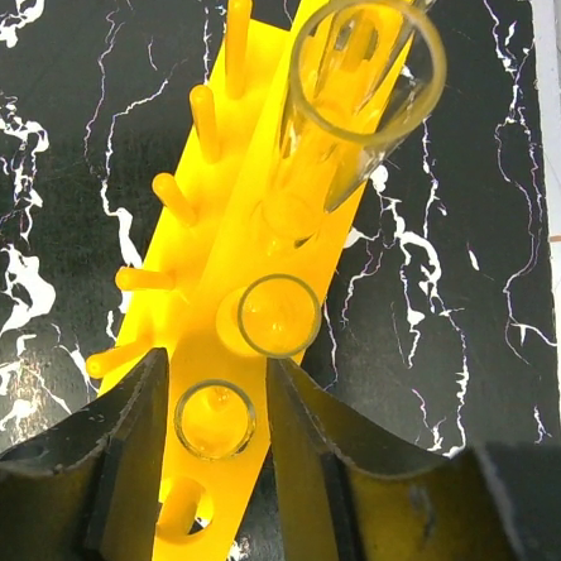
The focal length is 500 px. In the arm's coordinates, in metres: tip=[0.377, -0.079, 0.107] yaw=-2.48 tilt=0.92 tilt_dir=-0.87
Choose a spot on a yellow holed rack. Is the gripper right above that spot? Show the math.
Yellow holed rack: pixel (235, 137)
Going straight down, the gripper lands at: (217, 360)
Offset right in the image ≈ 0.005 m
Offset up in the image ≈ 0.098 m
Image right, in the arm's axes = (cos(yaw), sin(yaw)) = (cos(-2.48), sin(-2.48)) = (-0.789, -0.614)
Image up, in the arm's axes = (-sin(yaw), cos(yaw)) = (0.614, -0.789)
Move = offset right * image right + offset up * image up = 0.005 * (-0.789, -0.614) + 0.098 * (0.614, -0.789) = (0.056, -0.080) m
New position = tip + move = (0.377, -0.079) + (0.056, -0.080) = (0.433, -0.159) m
Distance to move = sqrt(0.056^2 + (-0.080)^2) = 0.098 m
Lined up (within 0.02 m)? 0.098 >= 0.02, so no
